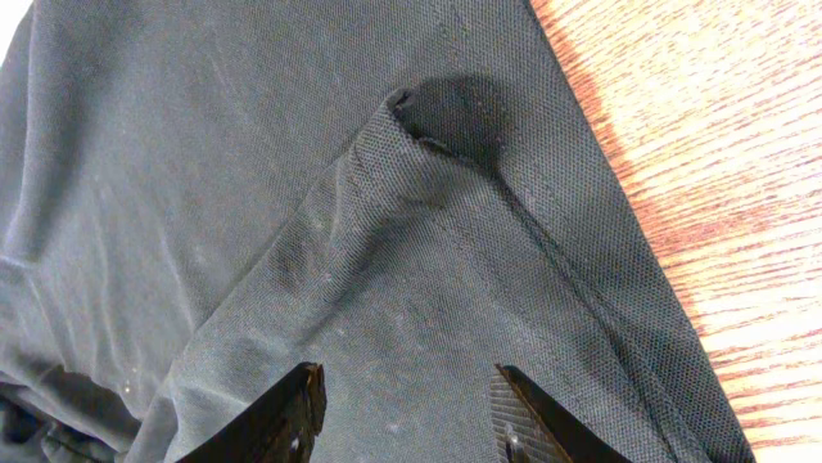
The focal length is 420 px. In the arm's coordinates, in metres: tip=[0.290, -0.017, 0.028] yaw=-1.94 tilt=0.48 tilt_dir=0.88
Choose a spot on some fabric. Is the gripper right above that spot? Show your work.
Fabric: at (310, 185)
Spot straight below the gripper: (459, 318)
Offset right in the picture ≈ -0.058 m
Offset up in the picture ≈ 0.034 m
Picture right, in the arm's axes = (cos(yaw), sin(yaw)) = (cos(-1.94), sin(-1.94)) = (-0.361, -0.933)
Picture up, in the arm's axes = (-sin(yaw), cos(yaw)) = (0.933, -0.361)
Move = offset right × picture right + offset up × picture up = -0.058 × (-0.361, -0.933) + 0.034 × (0.933, -0.361) = (0.053, 0.042) m
Goal = tip + move = (0.290, -0.017) + (0.053, 0.042) = (0.343, 0.025) m
Length of the move = √(0.053² + 0.042²) = 0.068 m
Lined up (within 0.02 m)? 0.068 ≥ 0.02, so no
